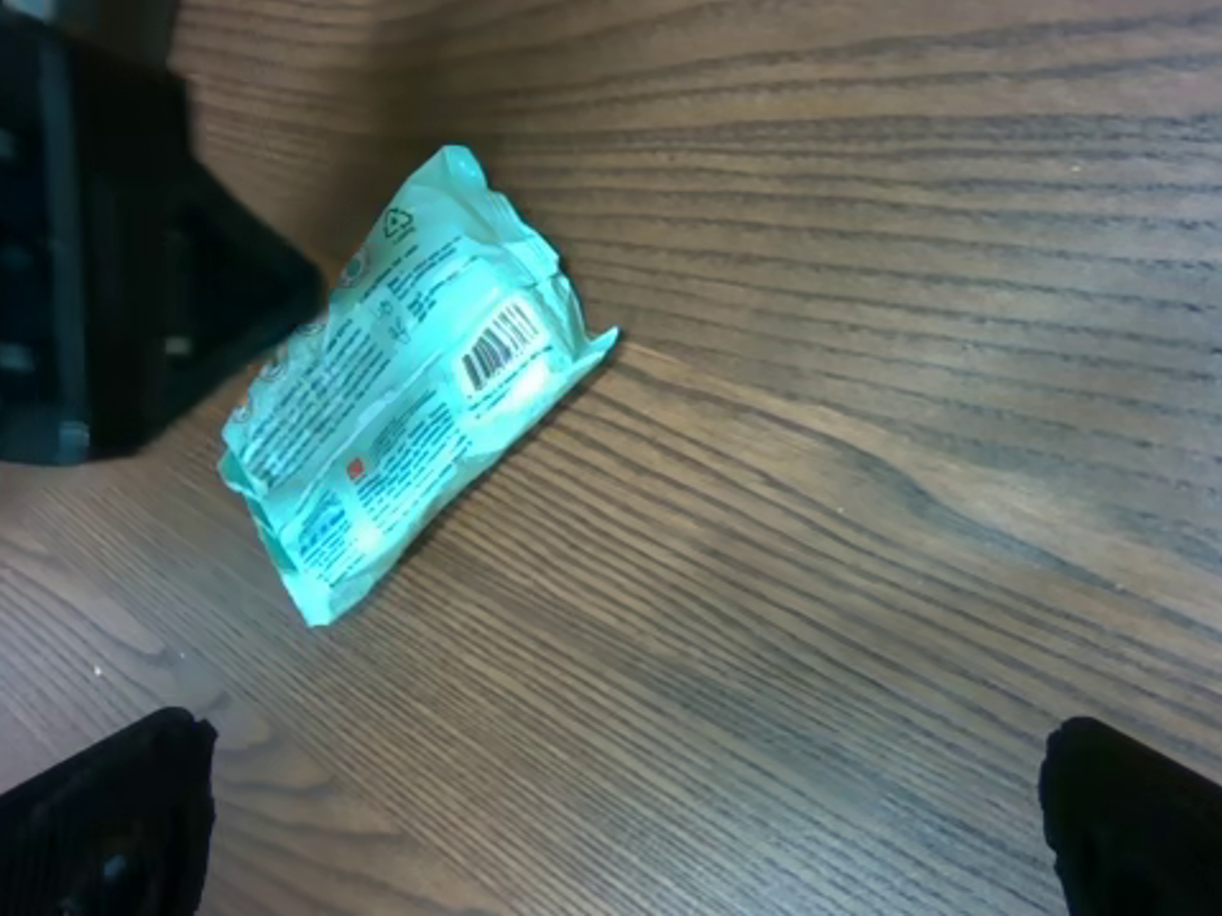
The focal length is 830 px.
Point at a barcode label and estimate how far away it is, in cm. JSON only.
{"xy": [511, 332], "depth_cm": 21.4}
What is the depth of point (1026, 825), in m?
0.17
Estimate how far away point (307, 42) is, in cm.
28.7
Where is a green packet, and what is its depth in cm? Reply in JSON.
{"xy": [409, 384], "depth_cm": 22.8}
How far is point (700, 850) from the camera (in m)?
0.21
